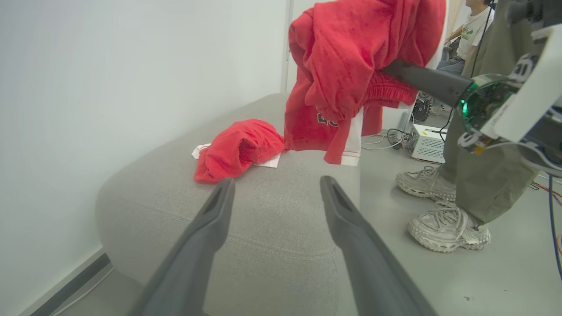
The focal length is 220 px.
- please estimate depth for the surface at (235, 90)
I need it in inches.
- 45.6 inches from the camera.
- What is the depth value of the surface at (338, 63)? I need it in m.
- Close to 0.171 metres.
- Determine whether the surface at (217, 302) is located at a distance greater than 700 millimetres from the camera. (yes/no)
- No.
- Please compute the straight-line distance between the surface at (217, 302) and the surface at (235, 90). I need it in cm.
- Estimated: 102.0 centimetres.
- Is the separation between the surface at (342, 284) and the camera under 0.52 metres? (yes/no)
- Yes.
